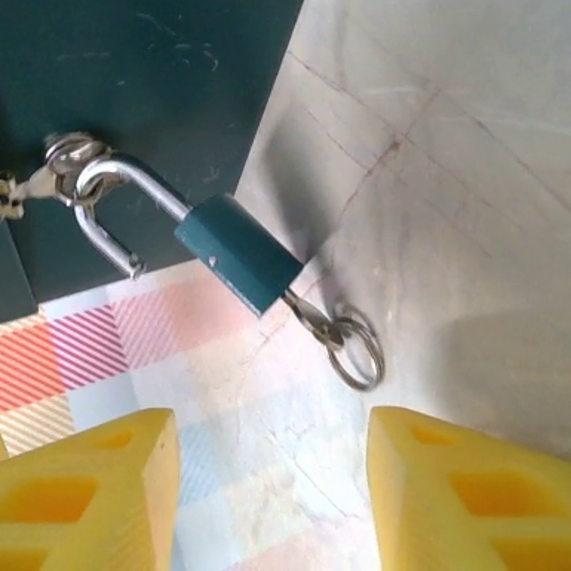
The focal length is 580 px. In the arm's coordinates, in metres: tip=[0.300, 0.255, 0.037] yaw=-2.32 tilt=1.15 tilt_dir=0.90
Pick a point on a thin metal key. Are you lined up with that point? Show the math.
Thin metal key: at (307, 304)
Where the gripper would land if lowered vertically: (416, 381)
Offset right in the image ≈ -0.036 m
Offset up in the image ≈ -0.008 m, ignoring height (the point only appears above the landing spot because of the viewpoint)
Image right, in the arm's axes = (cos(yaw), sin(yaw)) = (cos(-2.32), sin(-2.32)) = (-0.681, -0.732)
Image up, in the arm's axes = (-sin(yaw), cos(yaw)) = (0.732, -0.681)
Move = offset right × image right + offset up × image up = -0.036 × (-0.681, -0.732) + (-0.008) × (0.732, -0.681) = (0.019, 0.032) m
New position = tip + move = (0.300, 0.255) + (0.019, 0.032) = (0.319, 0.287) m
Distance to move = √(0.019² + 0.032²) = 0.037 m
Lined up (within 0.02 m)? 0.037 ≥ 0.02, so no
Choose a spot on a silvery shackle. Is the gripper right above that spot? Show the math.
Silvery shackle: at (152, 184)
Where the gripper would land if lowered vertically: (416, 381)
Offset right in the image ≈ -0.050 m
Offset up in the image ≈ 0.023 m
Image right, in the arm's axes = (cos(yaw), sin(yaw)) = (cos(-2.32), sin(-2.32)) = (-0.681, -0.732)
Image up, in the arm's axes = (-sin(yaw), cos(yaw)) = (0.732, -0.681)
Move = offset right × image right + offset up × image up = -0.050 × (-0.681, -0.732) + 0.023 × (0.732, -0.681) = (0.051, 0.021) m
New position = tip + move = (0.300, 0.255) + (0.051, 0.021) = (0.351, 0.276) m
Distance to move = √(0.051² + 0.021²) = 0.055 m
Lined up (within 0.02 m)? 0.055 ≥ 0.02, so no
